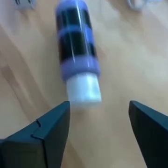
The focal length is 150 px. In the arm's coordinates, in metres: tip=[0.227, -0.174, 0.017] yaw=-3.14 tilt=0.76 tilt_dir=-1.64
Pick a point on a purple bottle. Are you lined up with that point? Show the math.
Purple bottle: at (75, 51)
Spot straight below the gripper: (98, 115)
Offset right in the image ≈ -0.021 m
Offset up in the image ≈ 0.043 m
Image right, in the arm's axes = (cos(yaw), sin(yaw)) = (cos(-3.14), sin(-3.14)) = (-1.000, -0.002)
Image up, in the arm's axes = (-sin(yaw), cos(yaw)) = (0.002, -1.000)
Move = offset right × image right + offset up × image up = -0.021 × (-1.000, -0.002) + 0.043 × (0.002, -1.000) = (0.021, -0.043) m
New position = tip + move = (0.227, -0.174) + (0.021, -0.043) = (0.248, -0.217) m
Length of the move = √(0.021² + (-0.043)²) = 0.048 m
Lined up (within 0.02 m)? 0.048 ≥ 0.02, so no
